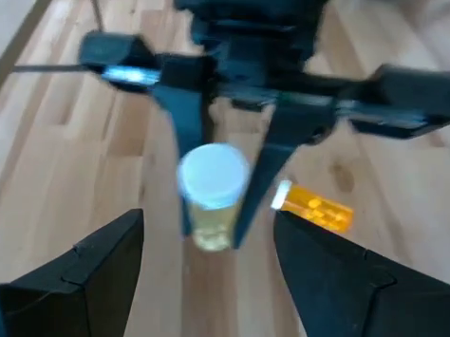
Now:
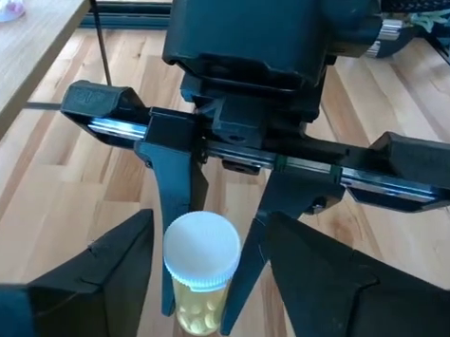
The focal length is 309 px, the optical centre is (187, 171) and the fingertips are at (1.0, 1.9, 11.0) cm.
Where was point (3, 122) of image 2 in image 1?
out of view
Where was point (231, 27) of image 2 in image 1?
out of view
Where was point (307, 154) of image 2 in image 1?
[307, 89]
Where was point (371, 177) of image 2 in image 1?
[366, 108]
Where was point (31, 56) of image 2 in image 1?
[22, 7]
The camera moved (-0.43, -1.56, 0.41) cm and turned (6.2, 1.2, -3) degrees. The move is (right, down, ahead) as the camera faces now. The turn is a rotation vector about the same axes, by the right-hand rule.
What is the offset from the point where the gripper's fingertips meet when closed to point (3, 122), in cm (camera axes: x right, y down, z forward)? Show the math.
Same point in image 1: out of view, so can't triangulate
Depth by eye ≈ 18.6 cm
Right of the camera = (x - centre x) · depth / focal length = (3 - 187) · 18.6 / 309 = -11.1 cm
Down from the camera = (y - centre y) · depth / focal length = (122 - 171) · 18.6 / 309 = -2.9 cm
Offset = (right, down, depth) - fingertips = (-11.1, -2.9, 18.6) - (1.0, 1.9, 11.0) = (-12.1, -4.8, 7.6) cm
Between the fingers? no
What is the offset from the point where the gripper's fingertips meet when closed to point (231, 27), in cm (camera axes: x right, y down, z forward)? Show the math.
Same point in image 1: out of view, so can't triangulate
Depth by eye ≈ 9.5 cm
Right of the camera = (x - centre x) · depth / focal length = (231 - 187) · 9.5 / 309 = 1.4 cm
Down from the camera = (y - centre y) · depth / focal length = (27 - 171) · 9.5 / 309 = -4.4 cm
Offset = (right, down, depth) - fingertips = (1.4, -4.4, 9.5) - (1.0, 1.9, 11.0) = (0.4, -6.3, -1.5) cm
Between the fingers? no
